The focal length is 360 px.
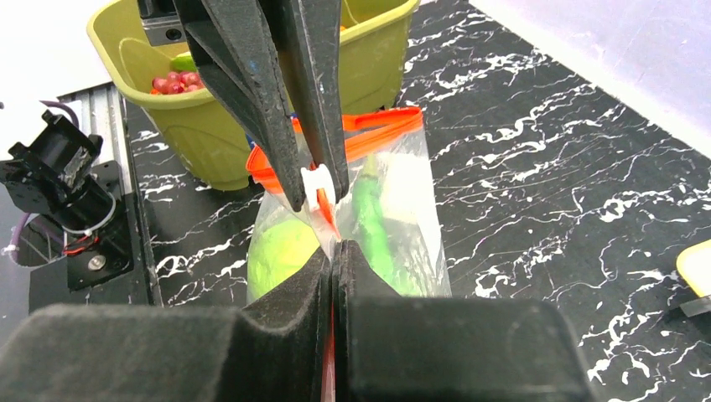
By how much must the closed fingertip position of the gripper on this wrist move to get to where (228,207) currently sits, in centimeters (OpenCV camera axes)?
(-15.7, -1.4, 32.2)

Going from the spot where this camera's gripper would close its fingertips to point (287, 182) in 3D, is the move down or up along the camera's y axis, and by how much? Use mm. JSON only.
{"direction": "up", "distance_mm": 25}

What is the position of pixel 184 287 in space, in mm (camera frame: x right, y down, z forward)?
(-193, 94, 407)

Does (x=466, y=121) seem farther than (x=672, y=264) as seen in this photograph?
Yes

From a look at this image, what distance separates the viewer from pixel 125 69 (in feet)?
1.524

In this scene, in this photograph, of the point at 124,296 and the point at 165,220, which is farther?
the point at 165,220

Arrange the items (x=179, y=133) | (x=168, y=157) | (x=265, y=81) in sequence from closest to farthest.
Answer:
1. (x=265, y=81)
2. (x=179, y=133)
3. (x=168, y=157)

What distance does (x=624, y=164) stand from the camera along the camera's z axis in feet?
1.580

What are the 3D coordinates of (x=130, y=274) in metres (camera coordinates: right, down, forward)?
(-0.264, 0.082, 0.422)

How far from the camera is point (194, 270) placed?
420 mm

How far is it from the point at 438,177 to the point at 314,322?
42.2 centimetres

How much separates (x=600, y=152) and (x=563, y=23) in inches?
10.90

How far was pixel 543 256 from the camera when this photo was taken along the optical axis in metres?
0.408

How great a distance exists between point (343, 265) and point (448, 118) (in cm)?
48.5

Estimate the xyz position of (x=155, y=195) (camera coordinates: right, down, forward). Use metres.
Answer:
(-0.272, -0.012, 0.491)

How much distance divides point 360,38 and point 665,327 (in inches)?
17.23

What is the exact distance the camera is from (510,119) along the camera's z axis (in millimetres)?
544

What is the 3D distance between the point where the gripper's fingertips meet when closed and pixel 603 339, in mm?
342

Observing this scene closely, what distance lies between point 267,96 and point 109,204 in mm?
434

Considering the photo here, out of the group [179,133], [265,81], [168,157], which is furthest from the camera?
[168,157]

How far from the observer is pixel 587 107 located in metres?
0.552

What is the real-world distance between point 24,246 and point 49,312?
1.873ft

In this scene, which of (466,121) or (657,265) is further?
(466,121)

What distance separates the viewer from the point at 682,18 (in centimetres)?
47.9

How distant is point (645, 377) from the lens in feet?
1.084

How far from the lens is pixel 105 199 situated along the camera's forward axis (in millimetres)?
439

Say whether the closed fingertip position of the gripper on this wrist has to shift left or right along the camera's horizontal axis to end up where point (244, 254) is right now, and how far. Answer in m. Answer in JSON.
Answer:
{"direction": "left", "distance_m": 0.123}
